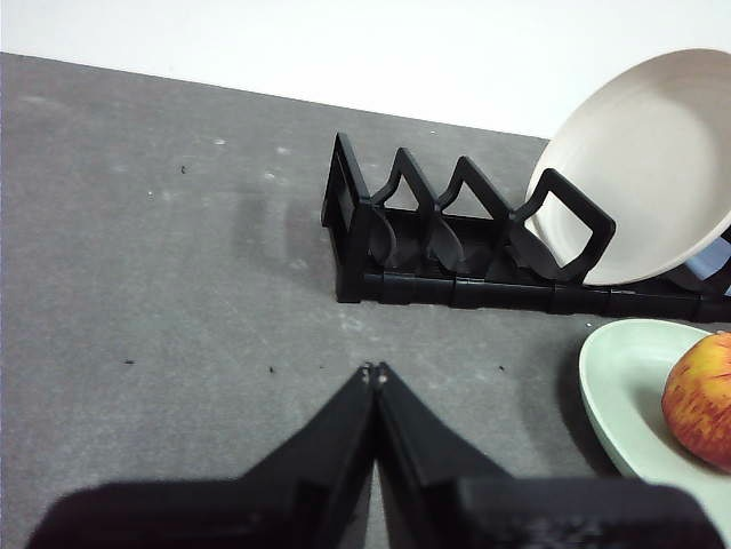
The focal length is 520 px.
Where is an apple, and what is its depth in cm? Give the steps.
Location: (703, 398)
Endpoints: (696, 343), (696, 455)
Size in pixels = 455 − 343 = 112 px
True size ≈ 6.1 cm
Distance = focal length × true size ÷ size in pixels = 520 × 6.1 ÷ 112 = 28.3 cm
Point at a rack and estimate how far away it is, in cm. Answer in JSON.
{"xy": [458, 251], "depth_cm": 39.4}
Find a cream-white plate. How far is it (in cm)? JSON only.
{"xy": [647, 173], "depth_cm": 42.0}
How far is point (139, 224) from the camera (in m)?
0.378
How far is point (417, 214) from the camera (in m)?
0.442
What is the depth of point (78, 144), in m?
0.463
